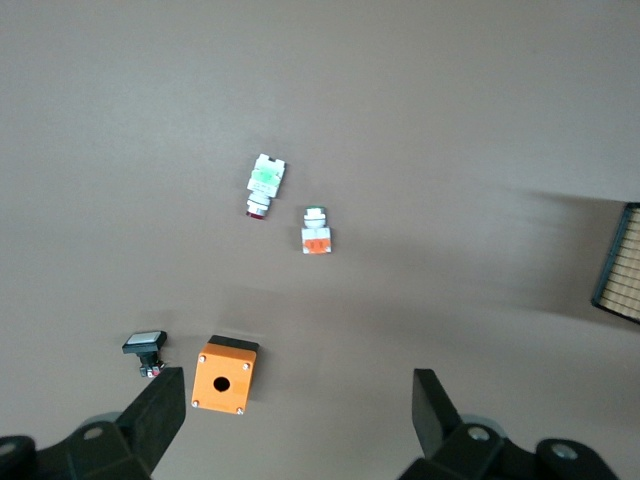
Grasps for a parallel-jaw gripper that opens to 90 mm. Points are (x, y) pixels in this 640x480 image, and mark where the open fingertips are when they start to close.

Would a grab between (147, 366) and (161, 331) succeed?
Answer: No

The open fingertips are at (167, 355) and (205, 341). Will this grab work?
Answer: No

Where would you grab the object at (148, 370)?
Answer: [[115, 342], [176, 353]]

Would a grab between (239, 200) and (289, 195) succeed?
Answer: Yes

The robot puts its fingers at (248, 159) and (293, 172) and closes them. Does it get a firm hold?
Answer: Yes

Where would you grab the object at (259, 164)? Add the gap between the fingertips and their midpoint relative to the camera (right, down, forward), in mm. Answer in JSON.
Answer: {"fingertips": [[244, 181], [284, 194]], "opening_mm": 58, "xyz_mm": [-80, -76, 527]}

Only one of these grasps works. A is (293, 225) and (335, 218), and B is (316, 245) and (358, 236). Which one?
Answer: A

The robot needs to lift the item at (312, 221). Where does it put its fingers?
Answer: [[295, 230], [335, 227]]

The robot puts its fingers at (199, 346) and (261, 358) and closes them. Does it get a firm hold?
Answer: Yes

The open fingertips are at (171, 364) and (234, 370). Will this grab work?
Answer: No

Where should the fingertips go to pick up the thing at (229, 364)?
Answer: [[194, 367], [258, 378]]

